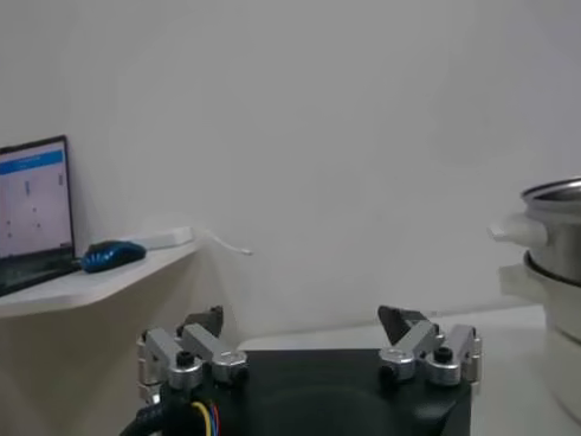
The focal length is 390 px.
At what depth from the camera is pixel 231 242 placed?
73.9 centimetres

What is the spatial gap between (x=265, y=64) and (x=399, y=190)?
325mm

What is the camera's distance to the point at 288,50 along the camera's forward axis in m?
0.688

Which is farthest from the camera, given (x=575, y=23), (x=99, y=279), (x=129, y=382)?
(x=129, y=382)

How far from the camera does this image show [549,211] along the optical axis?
351 millimetres

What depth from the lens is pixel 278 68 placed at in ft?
2.273

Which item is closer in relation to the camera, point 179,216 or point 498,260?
point 498,260

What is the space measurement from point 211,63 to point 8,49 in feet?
1.399

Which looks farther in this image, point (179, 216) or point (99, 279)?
point (179, 216)

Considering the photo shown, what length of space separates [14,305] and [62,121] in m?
0.470

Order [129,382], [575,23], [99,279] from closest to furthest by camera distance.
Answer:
[99,279]
[575,23]
[129,382]

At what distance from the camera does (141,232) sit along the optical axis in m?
0.755

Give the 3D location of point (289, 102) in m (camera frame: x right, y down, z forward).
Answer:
(-0.002, -0.205, 0.696)

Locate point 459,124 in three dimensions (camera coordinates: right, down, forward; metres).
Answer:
(0.285, -0.156, 0.661)

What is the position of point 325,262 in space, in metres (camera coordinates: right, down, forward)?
(0.065, 0.082, 0.718)

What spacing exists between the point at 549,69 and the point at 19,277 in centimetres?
87.0

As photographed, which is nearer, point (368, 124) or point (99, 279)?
point (99, 279)

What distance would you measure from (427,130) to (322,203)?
0.715 ft

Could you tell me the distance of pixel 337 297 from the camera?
0.723 m

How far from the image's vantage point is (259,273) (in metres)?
0.739

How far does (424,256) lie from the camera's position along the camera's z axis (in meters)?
0.692

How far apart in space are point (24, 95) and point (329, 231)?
26.28 inches

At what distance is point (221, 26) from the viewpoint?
27.53 inches
